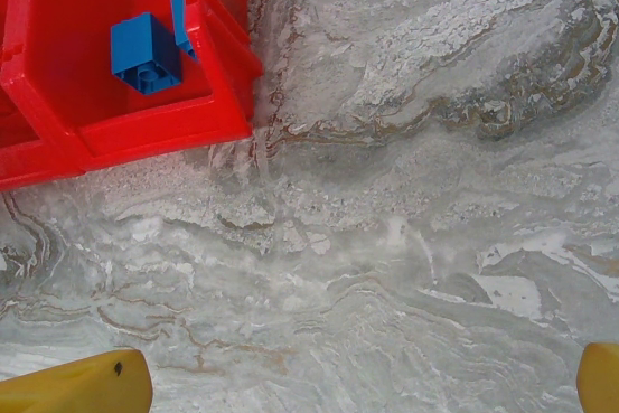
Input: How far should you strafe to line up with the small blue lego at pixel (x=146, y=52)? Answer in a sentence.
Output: The side offset from the fingertips to the small blue lego at pixel (x=146, y=52) works out to 13.9 centimetres left.
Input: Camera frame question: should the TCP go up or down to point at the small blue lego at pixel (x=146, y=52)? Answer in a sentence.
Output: For the jaws to point directly at the small blue lego at pixel (x=146, y=52), the camera frame direction is up.
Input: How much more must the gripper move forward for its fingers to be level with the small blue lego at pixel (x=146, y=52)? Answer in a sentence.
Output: The small blue lego at pixel (x=146, y=52) lies ahead of the gripper tips, along the gripper axis, by 22.8 centimetres.
